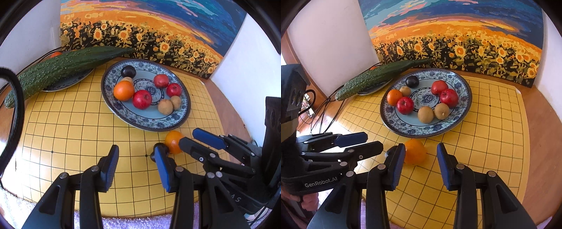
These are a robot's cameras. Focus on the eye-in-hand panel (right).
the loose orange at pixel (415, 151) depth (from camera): 129 mm
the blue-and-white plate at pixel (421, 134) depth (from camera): 154 mm
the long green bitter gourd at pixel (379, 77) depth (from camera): 236 mm
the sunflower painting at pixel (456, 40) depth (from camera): 191 mm
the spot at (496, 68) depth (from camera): 195 mm
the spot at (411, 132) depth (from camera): 163 mm
